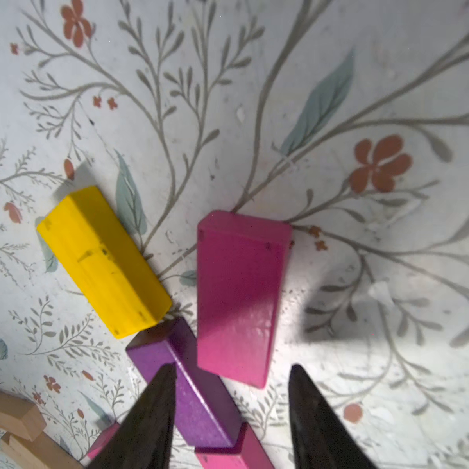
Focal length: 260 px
1. If I put my fingers on the left side of the yellow wooden block at (82, 231), from the camera's view, are they between the yellow wooden block at (82, 231) and the magenta block at (244, 245)? Answer in JSON.
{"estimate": "no"}
2. Trimming the picture from its right side, which would disappear sooner: the magenta block at (244, 245) or the yellow wooden block at (82, 231)? Answer in JSON.
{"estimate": "the magenta block"}
